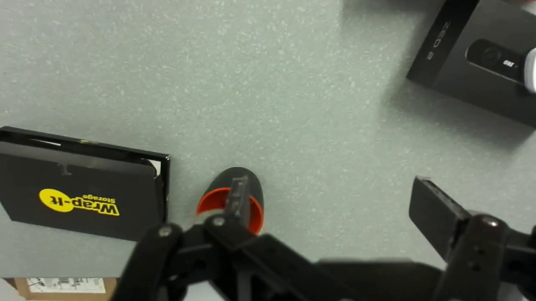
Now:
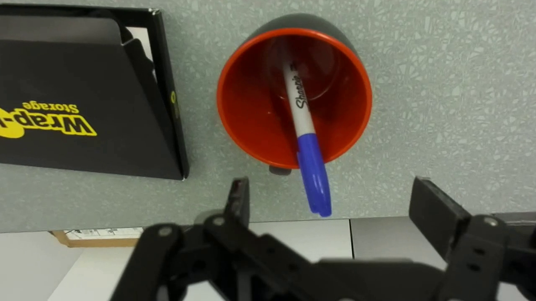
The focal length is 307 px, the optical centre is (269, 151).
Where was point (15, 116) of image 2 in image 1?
[73, 200]
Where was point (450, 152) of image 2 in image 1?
[315, 240]
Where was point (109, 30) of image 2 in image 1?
[149, 172]
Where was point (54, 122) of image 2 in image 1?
[96, 206]
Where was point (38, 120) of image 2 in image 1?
[86, 204]
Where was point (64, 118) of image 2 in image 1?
[103, 205]
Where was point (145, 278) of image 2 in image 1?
on the gripper
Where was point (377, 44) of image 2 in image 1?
[276, 184]
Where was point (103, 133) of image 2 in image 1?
[123, 214]
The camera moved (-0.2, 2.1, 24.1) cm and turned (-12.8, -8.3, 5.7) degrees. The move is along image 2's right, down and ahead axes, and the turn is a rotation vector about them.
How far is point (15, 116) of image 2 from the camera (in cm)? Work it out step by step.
In image 1: (73, 200)
Lens distortion: small
With the camera's turn undone = (73, 200) rotated by (12.8, 8.3, -5.7) degrees = (135, 145)
Disparity in x = 135 − 15 = 120 px
Pixels from centre = 135 − 269 = -134 px
Depth = (focal length × move right − pixels from centre × move ahead) ÷ disparity = (307 × (-0.2) − (-134) × 24.1) ÷ 120 = (-61.4 − (-3229.4)) ÷ 120 = 3168 ÷ 120 = 26.4 cm
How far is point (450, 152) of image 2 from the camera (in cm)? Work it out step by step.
In image 1: (315, 240)
Lens distortion: small
With the camera's turn undone = (315, 240) rotated by (12.8, 8.3, -5.7) degrees = (365, 164)
Disparity in x = 365 − 450 = -85 px
Pixels from centre = 365 − 269 = 96 px
Depth = (focal length × move right − pixels from centre × move ahead) ÷ disparity = (307 × (-0.2) − 96 × 24.1) ÷ (-85) = (-61.4 − 2313.6) ÷ (-85) = -2375 ÷ (-85) = 27.9 cm
